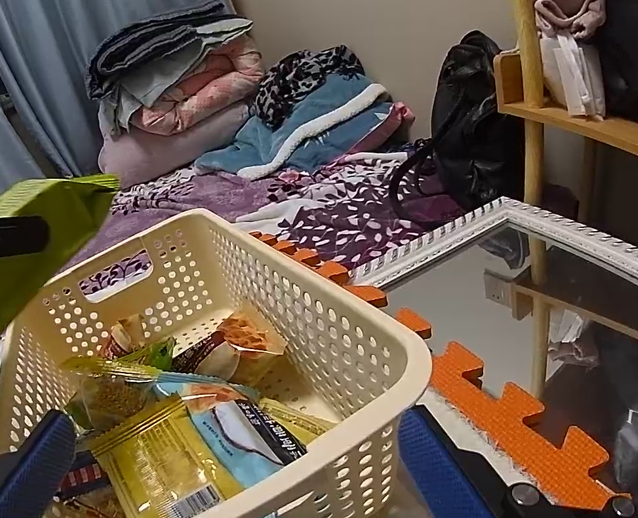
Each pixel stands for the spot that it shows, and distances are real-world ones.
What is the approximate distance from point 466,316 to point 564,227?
7.69 inches

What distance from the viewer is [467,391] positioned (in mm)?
249

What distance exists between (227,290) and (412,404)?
0.263m

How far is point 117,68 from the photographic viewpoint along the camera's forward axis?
98.5cm

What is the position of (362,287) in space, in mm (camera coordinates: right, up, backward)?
(43, -26, -388)

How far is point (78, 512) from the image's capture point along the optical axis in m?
0.142

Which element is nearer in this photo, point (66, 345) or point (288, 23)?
point (66, 345)

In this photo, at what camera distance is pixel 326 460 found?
111 mm

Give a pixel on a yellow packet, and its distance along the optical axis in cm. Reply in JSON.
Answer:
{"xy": [160, 460], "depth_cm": 14.6}

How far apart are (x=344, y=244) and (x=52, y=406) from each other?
49.8cm

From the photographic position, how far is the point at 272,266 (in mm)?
242

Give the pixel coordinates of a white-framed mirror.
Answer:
(632, 336)

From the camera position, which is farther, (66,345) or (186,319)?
(186,319)

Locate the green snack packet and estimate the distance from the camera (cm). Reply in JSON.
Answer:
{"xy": [9, 270], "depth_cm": 14.6}

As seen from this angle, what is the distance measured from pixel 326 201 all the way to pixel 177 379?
0.660 meters

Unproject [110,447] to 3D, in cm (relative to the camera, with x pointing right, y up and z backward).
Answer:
(-9.3, -8.7, -15.3)

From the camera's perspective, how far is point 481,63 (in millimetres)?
588

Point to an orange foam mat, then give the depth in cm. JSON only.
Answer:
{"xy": [514, 421], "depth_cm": 21.8}

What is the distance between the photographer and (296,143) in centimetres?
101.7

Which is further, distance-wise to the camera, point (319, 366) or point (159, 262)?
point (159, 262)

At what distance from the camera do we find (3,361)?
18.9cm
